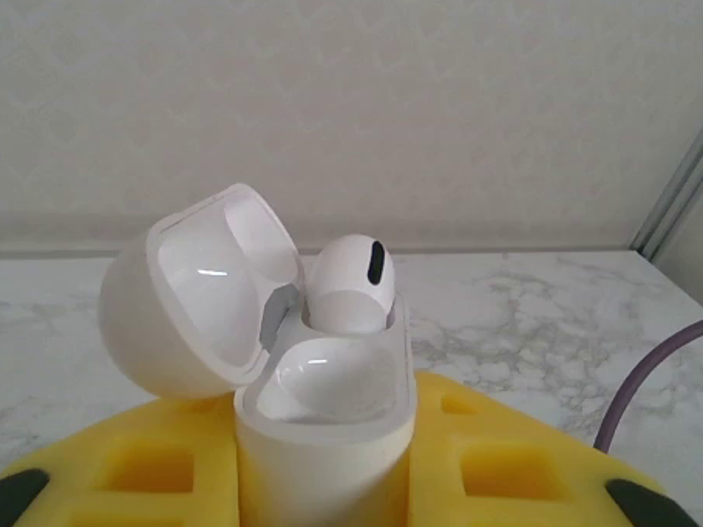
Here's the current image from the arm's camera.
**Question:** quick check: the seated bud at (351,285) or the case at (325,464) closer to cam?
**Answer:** the case

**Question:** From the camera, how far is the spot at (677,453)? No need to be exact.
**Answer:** 575 millimeters

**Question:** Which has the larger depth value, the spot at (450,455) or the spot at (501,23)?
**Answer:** the spot at (501,23)

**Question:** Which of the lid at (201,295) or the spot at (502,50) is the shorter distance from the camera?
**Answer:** the lid at (201,295)

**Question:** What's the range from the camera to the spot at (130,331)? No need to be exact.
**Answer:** 64 millimeters

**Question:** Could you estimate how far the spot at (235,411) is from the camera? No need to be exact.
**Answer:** 68 millimeters

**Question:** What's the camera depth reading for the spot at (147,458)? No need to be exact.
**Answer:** 70 millimeters

